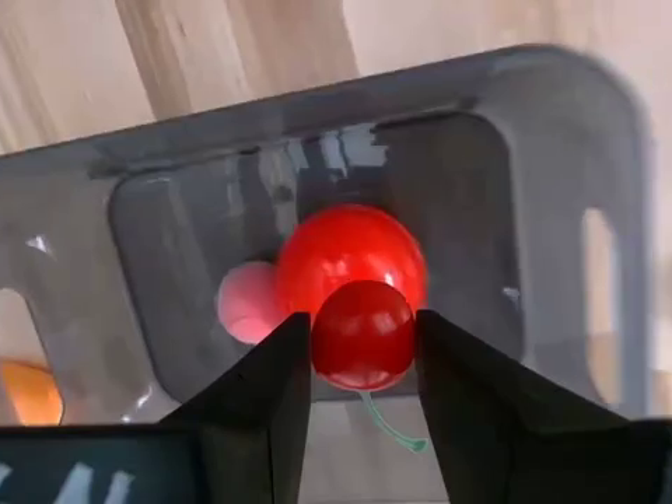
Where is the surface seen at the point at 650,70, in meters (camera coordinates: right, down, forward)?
(0.109, -0.063, 0.159)

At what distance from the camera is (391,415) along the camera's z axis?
211 mm

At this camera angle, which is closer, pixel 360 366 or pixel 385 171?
pixel 360 366

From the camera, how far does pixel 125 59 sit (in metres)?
0.184

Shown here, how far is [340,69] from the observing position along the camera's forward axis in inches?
6.83

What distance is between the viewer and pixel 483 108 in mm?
168

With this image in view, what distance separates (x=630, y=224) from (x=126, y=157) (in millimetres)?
206

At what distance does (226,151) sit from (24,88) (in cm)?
9.5

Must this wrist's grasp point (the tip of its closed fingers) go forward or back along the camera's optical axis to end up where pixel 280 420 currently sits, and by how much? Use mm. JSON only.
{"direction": "back", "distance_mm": 43}

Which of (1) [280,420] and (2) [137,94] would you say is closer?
(1) [280,420]

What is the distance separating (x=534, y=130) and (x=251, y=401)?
151 mm

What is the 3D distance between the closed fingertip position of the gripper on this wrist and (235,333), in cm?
8.5

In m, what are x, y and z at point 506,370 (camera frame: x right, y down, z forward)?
(0.028, 0.019, 0.074)

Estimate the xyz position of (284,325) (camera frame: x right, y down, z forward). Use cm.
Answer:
(-1.1, 1.6, 9.7)

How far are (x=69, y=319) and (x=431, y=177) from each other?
0.186m

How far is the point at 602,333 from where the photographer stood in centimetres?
18.6

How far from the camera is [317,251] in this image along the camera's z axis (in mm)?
149

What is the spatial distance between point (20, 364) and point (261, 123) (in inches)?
7.13

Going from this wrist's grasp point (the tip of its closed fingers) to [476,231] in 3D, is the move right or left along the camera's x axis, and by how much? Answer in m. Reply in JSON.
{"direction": "right", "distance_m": 0.048}

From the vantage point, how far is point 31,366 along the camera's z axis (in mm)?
232

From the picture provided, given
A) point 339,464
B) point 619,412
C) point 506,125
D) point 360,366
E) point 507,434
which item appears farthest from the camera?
point 339,464

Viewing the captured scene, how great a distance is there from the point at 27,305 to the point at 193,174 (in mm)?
116

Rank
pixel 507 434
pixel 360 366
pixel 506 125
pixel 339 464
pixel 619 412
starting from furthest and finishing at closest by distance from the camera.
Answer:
pixel 339 464 → pixel 619 412 → pixel 506 125 → pixel 360 366 → pixel 507 434

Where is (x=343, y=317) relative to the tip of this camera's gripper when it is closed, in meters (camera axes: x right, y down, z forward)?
(-0.006, -0.005, -0.009)

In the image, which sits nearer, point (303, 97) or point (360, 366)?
point (360, 366)

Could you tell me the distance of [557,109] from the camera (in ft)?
0.546

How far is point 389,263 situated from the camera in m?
0.146
